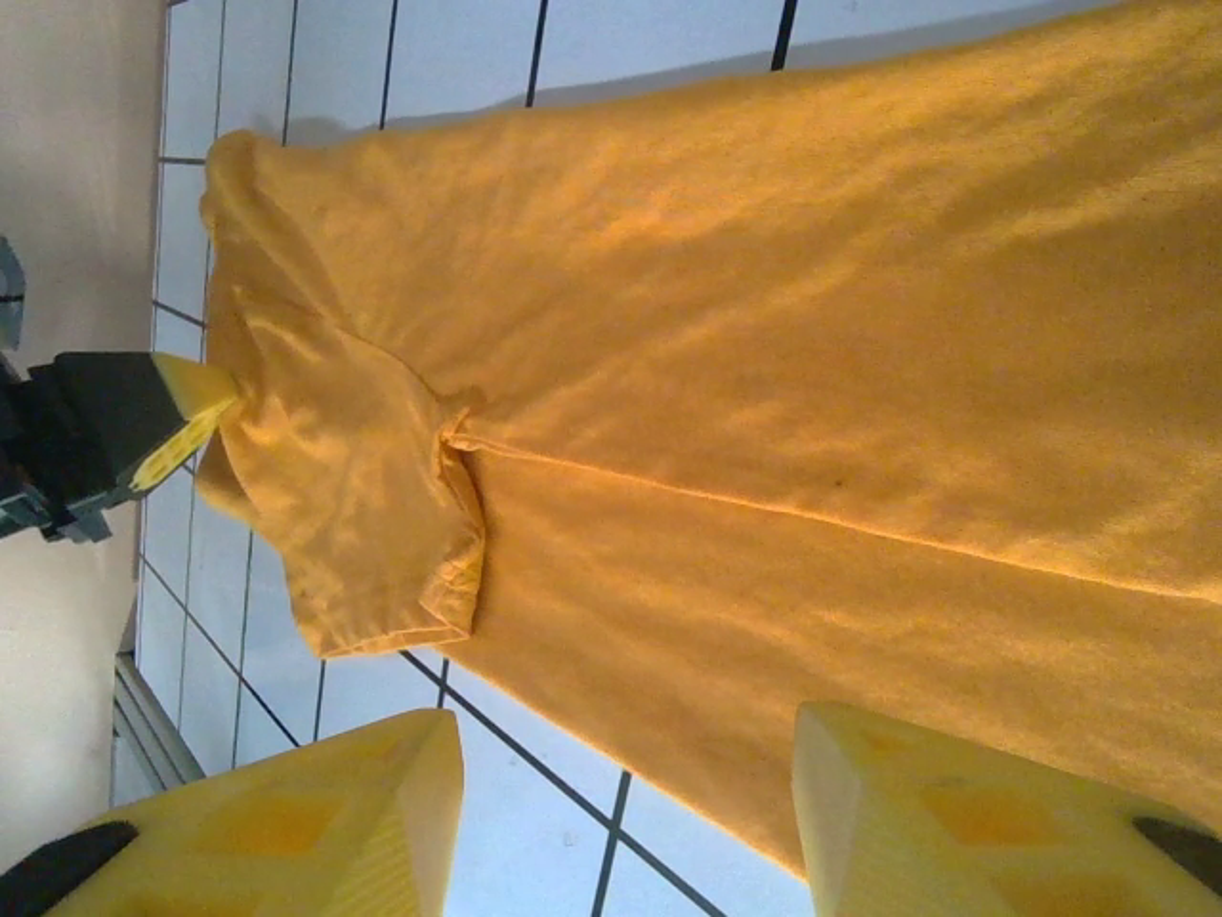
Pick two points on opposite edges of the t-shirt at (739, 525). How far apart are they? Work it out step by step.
Real size ≈ 20.7 cm
Endpoints: (694, 89), (774, 858)
Size in the image = sqrt((774 - 694)^2 + (858 - 89)^2) = 773 px
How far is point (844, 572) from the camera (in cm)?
18.1
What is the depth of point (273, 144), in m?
0.361
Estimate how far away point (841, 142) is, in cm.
17.8
